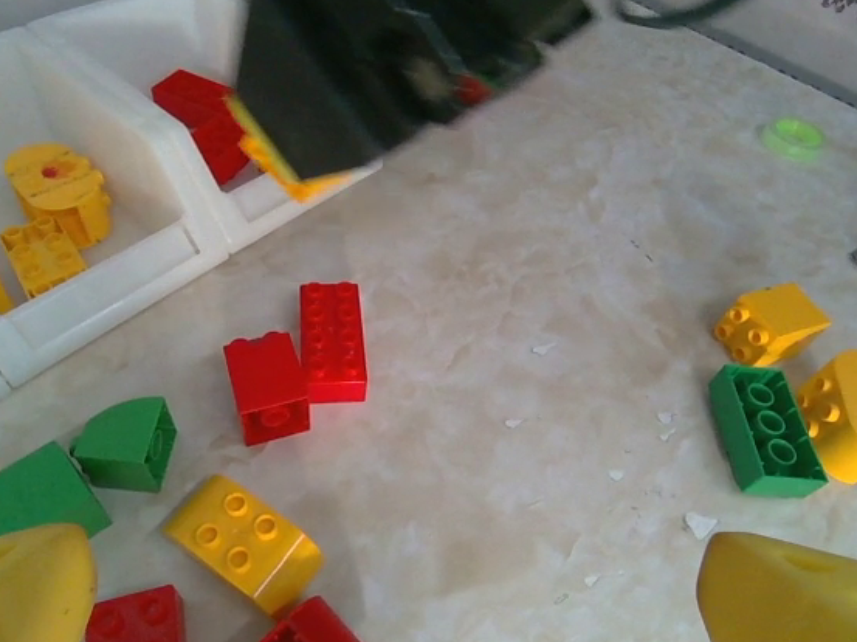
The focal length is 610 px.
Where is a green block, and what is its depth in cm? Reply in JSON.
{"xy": [767, 445], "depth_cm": 28.7}
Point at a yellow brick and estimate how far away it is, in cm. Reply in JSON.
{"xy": [775, 321], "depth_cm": 32.3}
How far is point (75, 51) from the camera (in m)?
0.337
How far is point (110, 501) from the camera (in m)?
0.266
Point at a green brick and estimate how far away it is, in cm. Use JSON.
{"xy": [124, 448], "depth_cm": 24.9}
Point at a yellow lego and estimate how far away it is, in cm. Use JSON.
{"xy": [227, 528], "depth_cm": 24.5}
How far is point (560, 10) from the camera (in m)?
0.152
